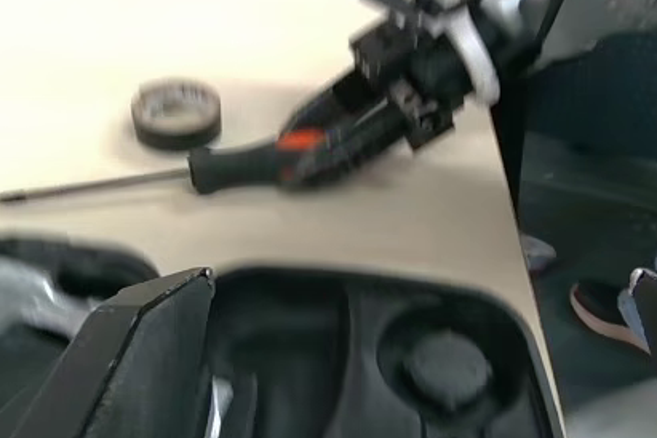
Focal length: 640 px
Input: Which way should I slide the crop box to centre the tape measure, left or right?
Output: left
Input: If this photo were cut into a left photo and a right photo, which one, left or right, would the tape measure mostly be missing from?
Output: right
